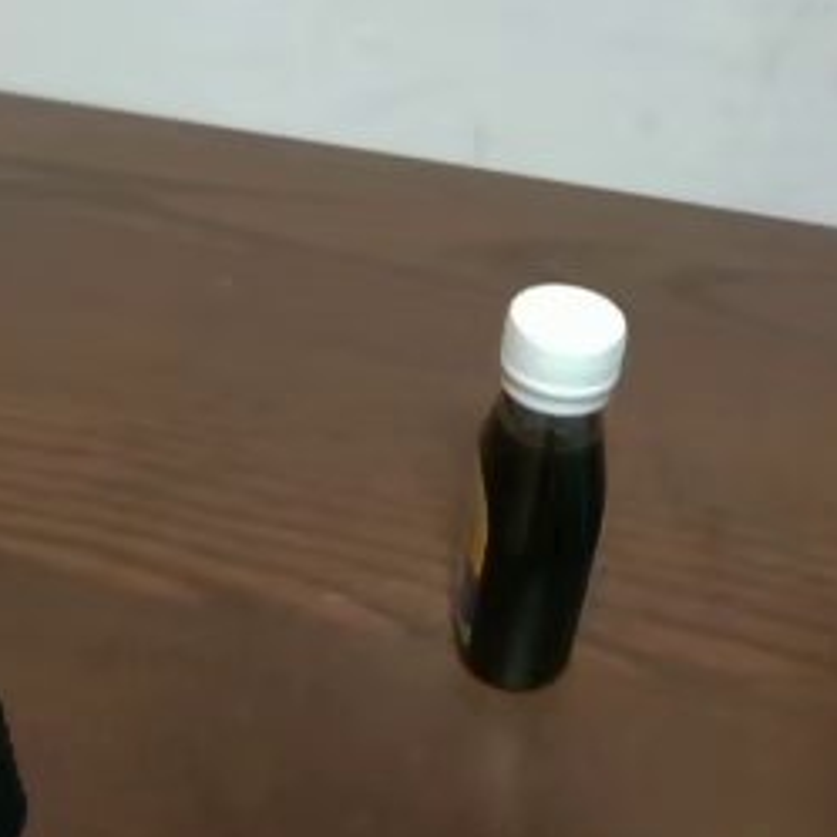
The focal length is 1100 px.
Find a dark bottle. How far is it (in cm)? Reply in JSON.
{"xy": [563, 337], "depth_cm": 25.9}
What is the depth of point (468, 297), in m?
0.499
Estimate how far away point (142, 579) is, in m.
0.327
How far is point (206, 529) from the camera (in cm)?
34.9
